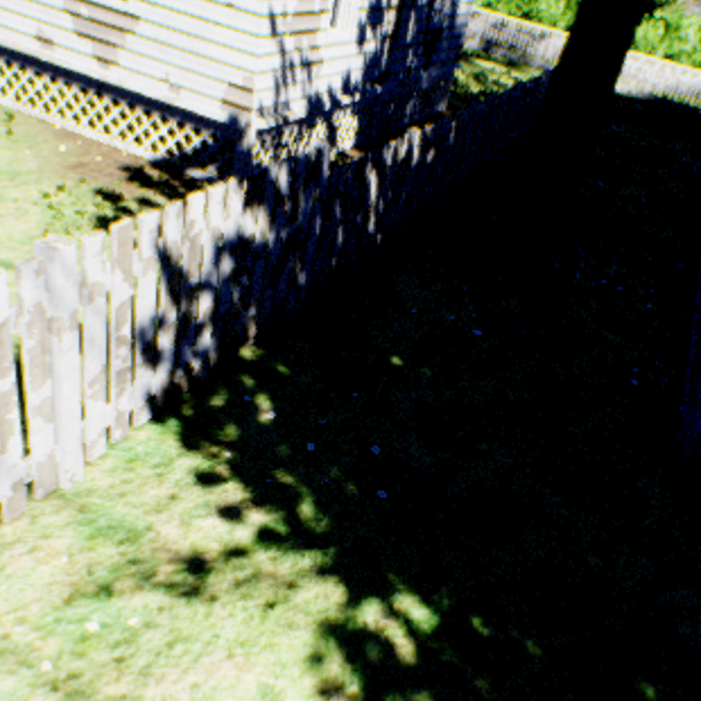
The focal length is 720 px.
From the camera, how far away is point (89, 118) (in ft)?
39.9

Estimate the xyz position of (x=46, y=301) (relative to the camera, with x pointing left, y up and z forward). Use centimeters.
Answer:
(189, 27, 454)

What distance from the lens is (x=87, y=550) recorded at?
16.3 feet

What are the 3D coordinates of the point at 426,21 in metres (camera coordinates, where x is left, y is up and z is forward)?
(-1.55, 6.69, 16.12)

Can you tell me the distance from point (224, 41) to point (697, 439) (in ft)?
26.4

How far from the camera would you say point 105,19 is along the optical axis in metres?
11.3

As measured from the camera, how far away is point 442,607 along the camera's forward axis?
517 centimetres

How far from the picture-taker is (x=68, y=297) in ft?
15.5

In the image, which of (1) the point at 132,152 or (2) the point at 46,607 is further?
(1) the point at 132,152

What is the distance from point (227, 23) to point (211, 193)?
5.58m

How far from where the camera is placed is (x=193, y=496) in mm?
5652

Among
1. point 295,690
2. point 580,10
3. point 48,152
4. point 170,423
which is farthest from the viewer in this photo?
point 48,152

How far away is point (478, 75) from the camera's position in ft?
83.5

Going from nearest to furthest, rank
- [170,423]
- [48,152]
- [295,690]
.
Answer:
[295,690], [170,423], [48,152]

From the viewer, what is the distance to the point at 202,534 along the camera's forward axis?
5.31 m

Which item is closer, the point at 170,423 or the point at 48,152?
the point at 170,423

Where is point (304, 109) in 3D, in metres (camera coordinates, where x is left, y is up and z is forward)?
(0.76, 3.74, 12.16)

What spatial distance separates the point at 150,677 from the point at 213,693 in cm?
40

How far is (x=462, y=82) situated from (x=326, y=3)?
13.1m

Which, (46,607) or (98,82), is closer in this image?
(46,607)

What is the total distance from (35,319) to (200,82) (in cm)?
745

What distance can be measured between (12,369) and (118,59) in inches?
329

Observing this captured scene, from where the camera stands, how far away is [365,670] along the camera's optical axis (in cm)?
455
